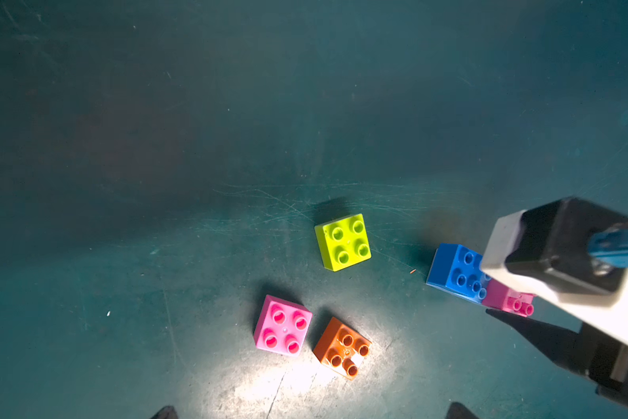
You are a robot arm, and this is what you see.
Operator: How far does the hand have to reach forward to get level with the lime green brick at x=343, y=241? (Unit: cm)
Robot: 10.6 cm.
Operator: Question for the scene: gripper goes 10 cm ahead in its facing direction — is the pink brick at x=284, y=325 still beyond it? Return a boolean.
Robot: False
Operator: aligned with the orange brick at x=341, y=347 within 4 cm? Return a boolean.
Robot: False
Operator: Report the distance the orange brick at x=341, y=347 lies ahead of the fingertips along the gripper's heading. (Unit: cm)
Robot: 8.1 cm.
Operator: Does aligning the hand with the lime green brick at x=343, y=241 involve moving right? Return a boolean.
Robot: True
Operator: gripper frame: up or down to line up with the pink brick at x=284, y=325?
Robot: Down.
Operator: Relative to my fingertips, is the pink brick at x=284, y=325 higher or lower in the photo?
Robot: Higher.
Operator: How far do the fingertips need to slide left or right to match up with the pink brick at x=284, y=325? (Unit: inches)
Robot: Left: 0.8 in.
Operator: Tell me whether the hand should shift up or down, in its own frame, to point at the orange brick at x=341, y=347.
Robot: Down.
